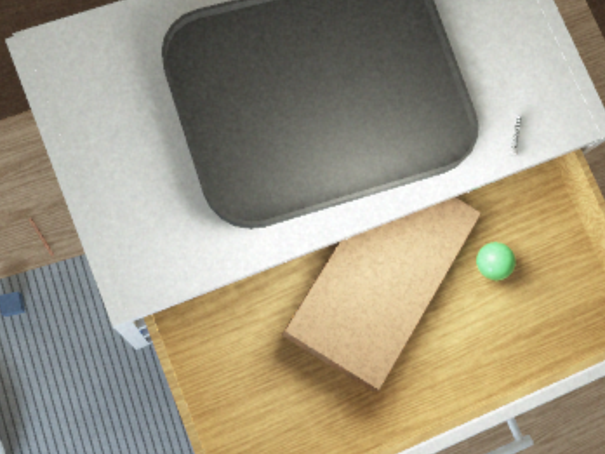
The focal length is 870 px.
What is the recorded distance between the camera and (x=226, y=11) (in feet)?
2.76

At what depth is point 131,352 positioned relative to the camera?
102.3 cm

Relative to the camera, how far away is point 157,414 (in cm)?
101.1

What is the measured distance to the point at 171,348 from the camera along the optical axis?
0.85 metres

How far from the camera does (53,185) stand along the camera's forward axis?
1056mm

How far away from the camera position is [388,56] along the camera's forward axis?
851 mm

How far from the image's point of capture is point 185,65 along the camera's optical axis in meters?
0.83

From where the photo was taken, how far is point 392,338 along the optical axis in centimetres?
83.8

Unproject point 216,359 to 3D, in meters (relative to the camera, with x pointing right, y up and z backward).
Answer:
(-0.084, -0.129, -0.852)

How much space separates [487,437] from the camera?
1046 millimetres

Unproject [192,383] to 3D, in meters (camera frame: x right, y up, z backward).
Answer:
(-0.107, -0.151, -0.844)
